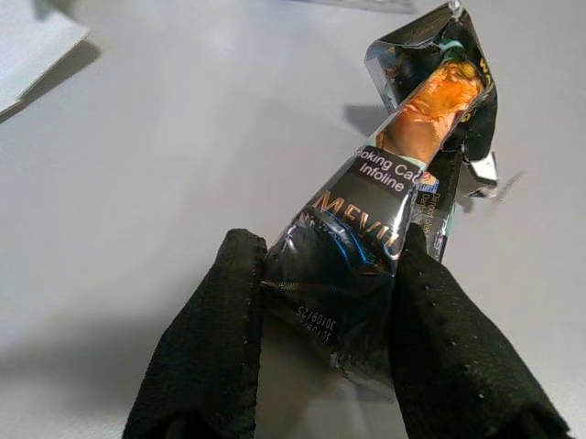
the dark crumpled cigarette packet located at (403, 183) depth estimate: 8.1 centimeters
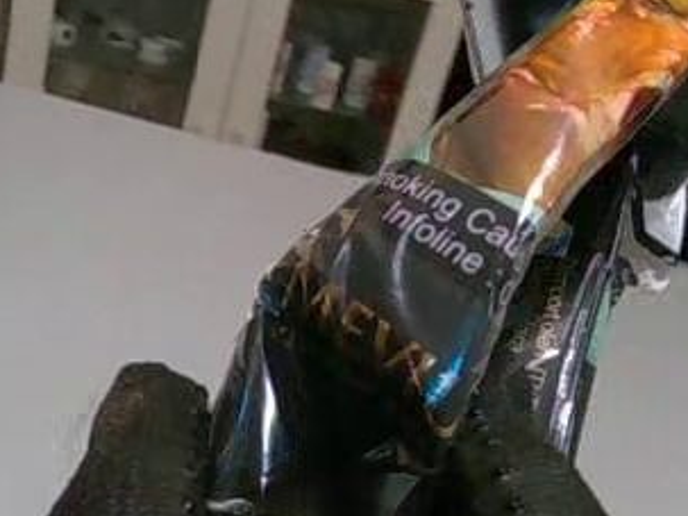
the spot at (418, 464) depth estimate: 7.4 centimeters
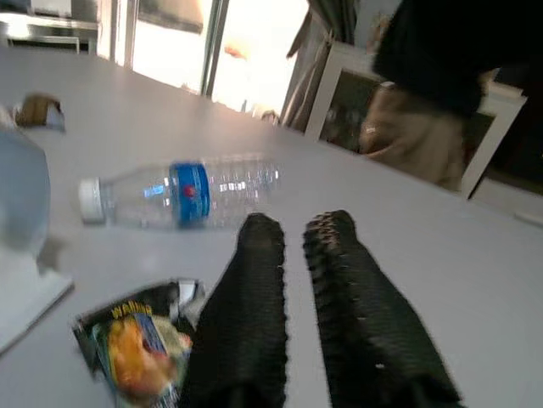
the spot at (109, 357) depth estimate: 14.5 centimeters
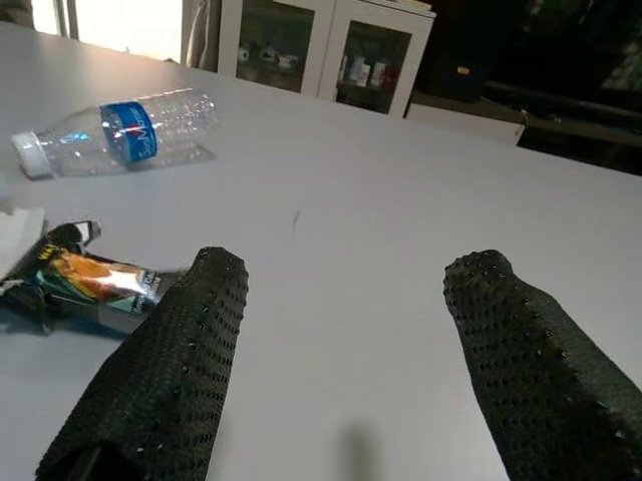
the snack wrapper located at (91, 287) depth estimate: 17.5 centimeters
